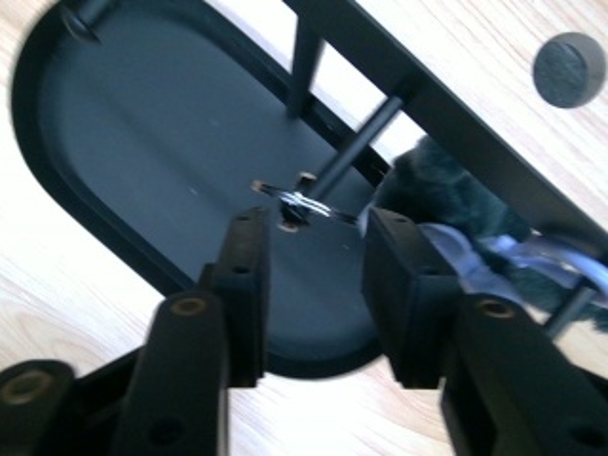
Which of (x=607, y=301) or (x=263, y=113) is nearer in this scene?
(x=607, y=301)

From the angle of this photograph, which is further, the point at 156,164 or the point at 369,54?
the point at 156,164

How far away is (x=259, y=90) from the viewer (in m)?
0.272

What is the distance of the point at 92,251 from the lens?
280 mm

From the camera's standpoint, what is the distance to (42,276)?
0.918ft

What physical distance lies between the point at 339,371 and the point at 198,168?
17.1 cm

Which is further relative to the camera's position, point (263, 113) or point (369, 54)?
point (263, 113)

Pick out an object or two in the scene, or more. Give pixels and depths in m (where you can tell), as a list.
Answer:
- fuzzy dark charm (453,204): 0.139 m
- small metal key ring (301,202)

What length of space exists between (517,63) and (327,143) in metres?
0.139

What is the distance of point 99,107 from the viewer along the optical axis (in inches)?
10.59

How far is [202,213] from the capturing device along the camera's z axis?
0.279 metres

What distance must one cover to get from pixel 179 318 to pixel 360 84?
244 mm

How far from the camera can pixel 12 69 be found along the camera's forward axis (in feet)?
0.867

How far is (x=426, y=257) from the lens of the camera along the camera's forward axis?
83mm

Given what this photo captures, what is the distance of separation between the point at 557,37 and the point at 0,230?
40.2 centimetres

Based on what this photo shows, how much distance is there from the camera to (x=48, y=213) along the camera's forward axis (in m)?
0.276

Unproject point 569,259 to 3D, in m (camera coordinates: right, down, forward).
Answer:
(0.064, 0.008, 0.103)

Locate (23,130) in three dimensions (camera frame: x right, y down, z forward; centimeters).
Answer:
(-18.9, -6.6, 26.8)
